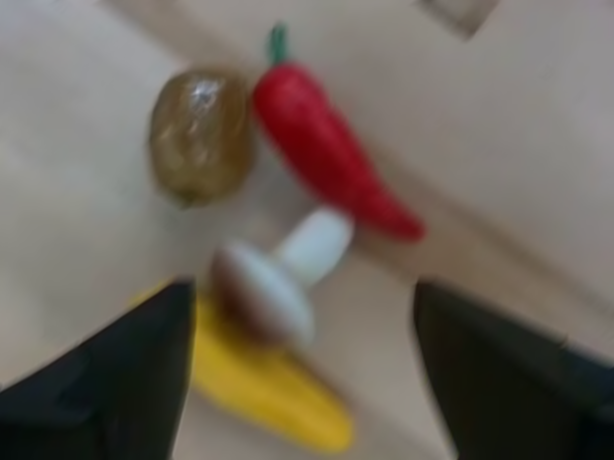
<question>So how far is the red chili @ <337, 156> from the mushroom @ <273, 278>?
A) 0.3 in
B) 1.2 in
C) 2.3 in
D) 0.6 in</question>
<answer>B</answer>
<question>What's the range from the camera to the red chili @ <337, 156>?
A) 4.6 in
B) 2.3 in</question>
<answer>A</answer>
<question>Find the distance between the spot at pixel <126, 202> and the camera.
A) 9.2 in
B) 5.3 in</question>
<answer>B</answer>
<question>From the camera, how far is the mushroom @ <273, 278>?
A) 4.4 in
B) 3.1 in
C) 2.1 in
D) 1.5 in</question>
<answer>A</answer>
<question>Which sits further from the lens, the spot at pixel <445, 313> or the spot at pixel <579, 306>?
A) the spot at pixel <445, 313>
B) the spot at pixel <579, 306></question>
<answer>B</answer>
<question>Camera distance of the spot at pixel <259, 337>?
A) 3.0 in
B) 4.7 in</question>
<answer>B</answer>
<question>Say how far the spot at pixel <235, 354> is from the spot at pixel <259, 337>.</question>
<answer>0.3 in</answer>
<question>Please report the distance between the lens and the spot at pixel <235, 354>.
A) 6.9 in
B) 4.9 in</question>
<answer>B</answer>
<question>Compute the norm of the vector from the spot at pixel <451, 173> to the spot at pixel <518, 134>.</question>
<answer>0.7 in</answer>
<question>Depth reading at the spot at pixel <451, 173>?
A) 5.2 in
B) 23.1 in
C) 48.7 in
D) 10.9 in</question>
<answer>A</answer>
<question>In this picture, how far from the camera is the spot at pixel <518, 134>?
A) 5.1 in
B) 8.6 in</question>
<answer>A</answer>
